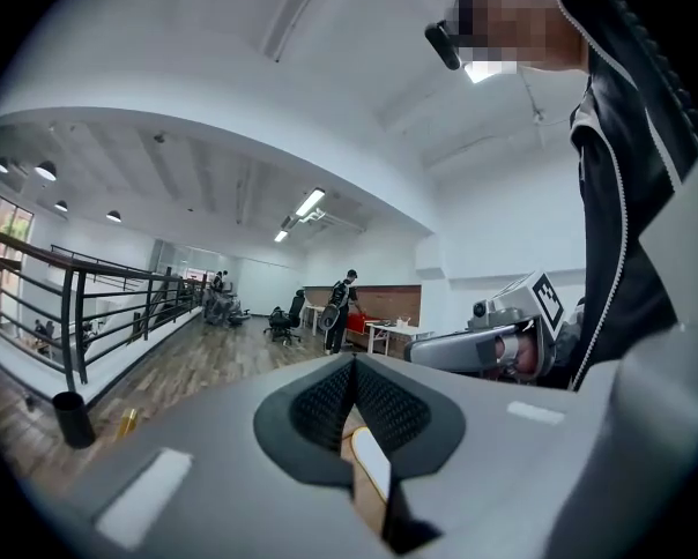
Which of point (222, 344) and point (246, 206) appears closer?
point (222, 344)

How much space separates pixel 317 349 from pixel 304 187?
3412mm

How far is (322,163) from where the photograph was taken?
1326 mm

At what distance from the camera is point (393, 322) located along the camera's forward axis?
282.5 cm

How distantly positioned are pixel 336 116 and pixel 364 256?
9.330 ft

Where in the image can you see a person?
[343, 310]

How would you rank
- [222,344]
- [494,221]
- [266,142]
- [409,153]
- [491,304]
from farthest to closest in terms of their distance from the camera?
1. [222,344]
2. [409,153]
3. [494,221]
4. [266,142]
5. [491,304]

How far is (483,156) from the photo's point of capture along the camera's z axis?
174.1 cm

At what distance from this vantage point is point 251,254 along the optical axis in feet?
17.86

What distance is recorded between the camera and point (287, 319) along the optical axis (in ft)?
12.41

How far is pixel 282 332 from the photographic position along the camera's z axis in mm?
4063

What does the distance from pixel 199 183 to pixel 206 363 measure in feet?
14.07

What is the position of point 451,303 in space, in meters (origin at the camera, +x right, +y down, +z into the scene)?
(1.433, 0.345, 2.235)

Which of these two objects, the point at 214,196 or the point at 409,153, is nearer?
the point at 409,153

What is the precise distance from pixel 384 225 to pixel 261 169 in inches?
109.88

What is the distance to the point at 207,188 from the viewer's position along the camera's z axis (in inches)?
138.38

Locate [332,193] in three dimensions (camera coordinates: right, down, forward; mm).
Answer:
(-349, -1771, 3328)

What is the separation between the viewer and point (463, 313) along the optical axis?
2074 millimetres
